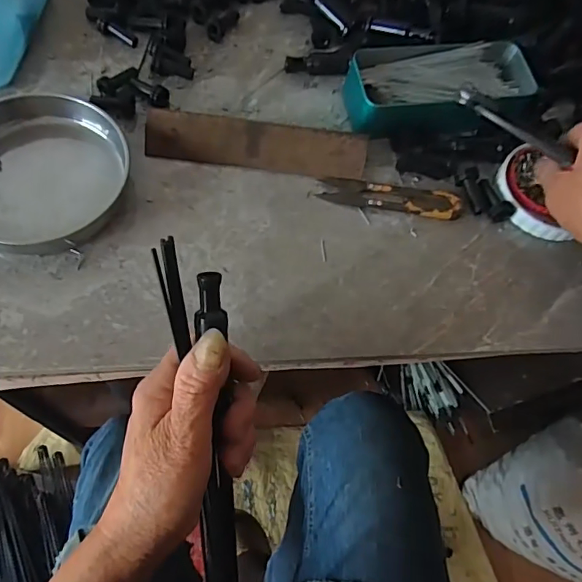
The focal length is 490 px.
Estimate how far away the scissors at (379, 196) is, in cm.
40.1
